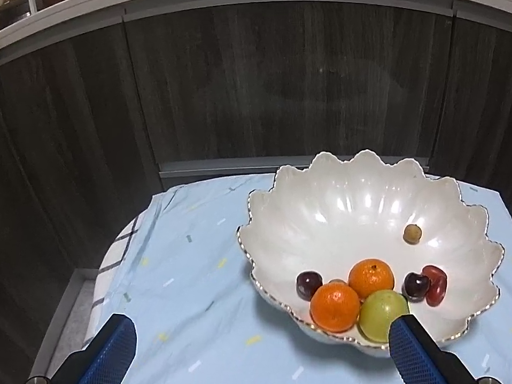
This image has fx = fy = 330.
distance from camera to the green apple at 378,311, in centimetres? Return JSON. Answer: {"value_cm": 26.7}
